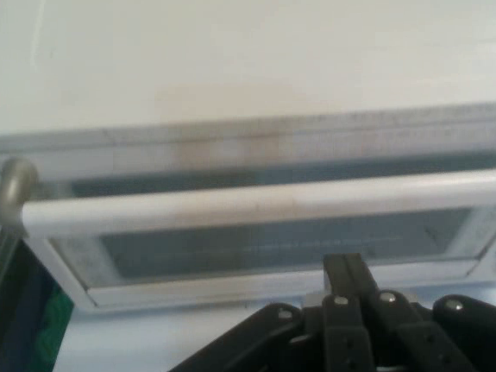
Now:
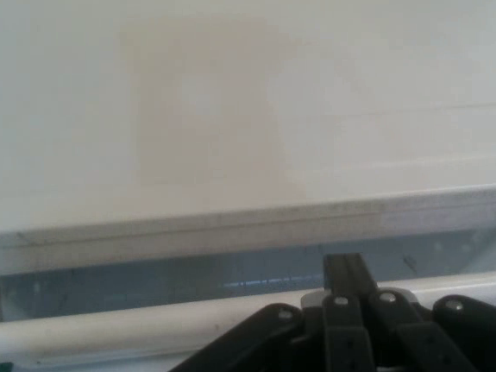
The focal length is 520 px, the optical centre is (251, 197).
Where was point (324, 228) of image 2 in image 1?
[346, 141]
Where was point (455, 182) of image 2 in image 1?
[456, 99]
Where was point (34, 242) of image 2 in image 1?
[114, 141]
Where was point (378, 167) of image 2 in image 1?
[391, 88]
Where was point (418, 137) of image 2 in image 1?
[426, 67]
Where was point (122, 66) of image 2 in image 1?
[183, 19]
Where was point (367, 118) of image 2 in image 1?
[383, 54]
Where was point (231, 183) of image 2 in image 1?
[270, 99]
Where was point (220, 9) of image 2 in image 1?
out of view
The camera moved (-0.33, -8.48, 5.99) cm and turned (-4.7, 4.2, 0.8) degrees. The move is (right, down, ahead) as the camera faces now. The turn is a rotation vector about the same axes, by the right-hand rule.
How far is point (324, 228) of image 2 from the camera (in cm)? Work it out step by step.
Match in image 1: (346, 141)
Lens distortion: small
Corrected for the turn = (346, 141) rotated by (4.7, -4.2, -0.8) degrees = (307, 97)
Shift in y = 97 - 228 = -131 px
Pixels from centre = 97 - 197 = -100 px
Depth = (focal length * move down - pixels from centre * move ahead) / shift = (520 * (-8.48) - (-100) * 5.99) / (-131) = (-4409.6 - (-599)) / (-131) = -3810.6 / (-131) = 29.1 cm
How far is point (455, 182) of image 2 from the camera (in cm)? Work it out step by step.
Match in image 1: (456, 99)
Lens distortion: small
Corrected for the turn = (456, 99) rotated by (4.7, -4.2, -0.8) degrees = (415, 55)
Shift in y = 55 - 182 = -127 px
Pixels from centre = 55 - 197 = -142 px
Depth = (focal length * move down - pixels from centre * move ahead) / shift = (520 * (-8.48) - (-142) * 5.99) / (-127) = (-4409.6 - (-850.58)) / (-127) = -3559.02 / (-127) = 28.0 cm
